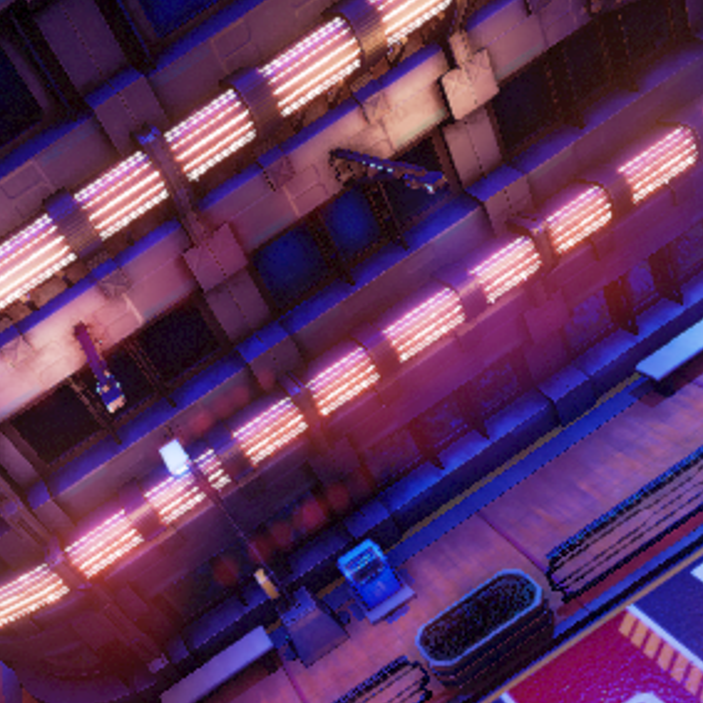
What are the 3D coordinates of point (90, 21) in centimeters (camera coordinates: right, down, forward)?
(-378, -460, 1165)

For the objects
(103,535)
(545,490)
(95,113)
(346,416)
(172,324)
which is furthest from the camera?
(545,490)

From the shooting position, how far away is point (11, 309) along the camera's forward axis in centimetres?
1201

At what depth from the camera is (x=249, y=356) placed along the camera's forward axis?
13896 mm

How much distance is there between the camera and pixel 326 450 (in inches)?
588

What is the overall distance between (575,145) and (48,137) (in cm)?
913

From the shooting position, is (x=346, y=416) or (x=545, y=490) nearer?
(x=346, y=416)

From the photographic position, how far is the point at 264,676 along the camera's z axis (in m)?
15.0

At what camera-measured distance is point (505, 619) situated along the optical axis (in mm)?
13183

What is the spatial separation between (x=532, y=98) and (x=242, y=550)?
33.3ft

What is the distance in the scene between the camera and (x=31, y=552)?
42.4 ft

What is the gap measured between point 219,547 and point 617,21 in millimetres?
11643

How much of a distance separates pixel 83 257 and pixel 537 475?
33.0ft

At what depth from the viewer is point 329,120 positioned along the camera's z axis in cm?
1330

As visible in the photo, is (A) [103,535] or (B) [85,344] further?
(A) [103,535]

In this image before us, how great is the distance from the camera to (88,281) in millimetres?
12342

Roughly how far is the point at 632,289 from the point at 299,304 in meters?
7.70

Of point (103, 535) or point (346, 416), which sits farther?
point (346, 416)

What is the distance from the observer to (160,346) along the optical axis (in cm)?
1387

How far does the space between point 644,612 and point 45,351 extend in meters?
10.7

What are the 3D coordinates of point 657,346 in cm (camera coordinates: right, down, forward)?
(631, 7, 1804)

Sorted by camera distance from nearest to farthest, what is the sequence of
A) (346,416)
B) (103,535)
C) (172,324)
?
(103,535) < (172,324) < (346,416)

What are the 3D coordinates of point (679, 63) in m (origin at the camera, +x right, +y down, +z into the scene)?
(5.68, -4.96, 16.02)
